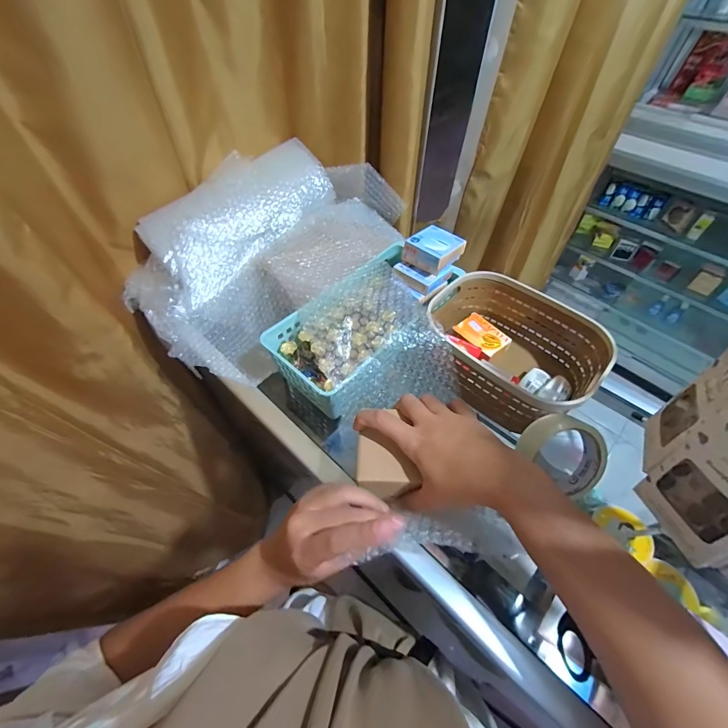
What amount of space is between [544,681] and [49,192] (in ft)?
2.42

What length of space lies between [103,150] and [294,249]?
10.96 inches

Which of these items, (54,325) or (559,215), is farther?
(559,215)

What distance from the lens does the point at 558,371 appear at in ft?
1.60

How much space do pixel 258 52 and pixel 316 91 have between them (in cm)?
9.9

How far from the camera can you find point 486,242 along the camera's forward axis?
111.8cm

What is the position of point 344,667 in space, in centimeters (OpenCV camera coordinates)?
(-1.4, 21.7, 23.9)

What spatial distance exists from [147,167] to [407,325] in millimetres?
478

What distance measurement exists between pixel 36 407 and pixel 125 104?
0.45 meters

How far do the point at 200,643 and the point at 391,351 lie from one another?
309 mm

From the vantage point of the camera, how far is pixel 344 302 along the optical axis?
0.43 metres

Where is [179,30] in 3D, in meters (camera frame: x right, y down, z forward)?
(-0.248, -0.447, 0.449)

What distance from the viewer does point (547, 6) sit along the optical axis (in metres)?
0.67

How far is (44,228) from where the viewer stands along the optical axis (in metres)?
0.40

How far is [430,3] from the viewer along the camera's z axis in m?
0.46

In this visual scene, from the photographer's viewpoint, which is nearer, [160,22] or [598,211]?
[160,22]

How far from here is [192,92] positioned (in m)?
0.51

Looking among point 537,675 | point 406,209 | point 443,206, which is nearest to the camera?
point 537,675

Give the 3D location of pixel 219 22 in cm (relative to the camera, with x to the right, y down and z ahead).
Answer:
(-20.6, -48.9, 47.9)

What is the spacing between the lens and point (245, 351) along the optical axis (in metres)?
0.53

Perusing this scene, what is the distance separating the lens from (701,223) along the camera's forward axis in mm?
1235

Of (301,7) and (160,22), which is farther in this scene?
(301,7)

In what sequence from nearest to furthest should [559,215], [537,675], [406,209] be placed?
1. [537,675]
2. [406,209]
3. [559,215]
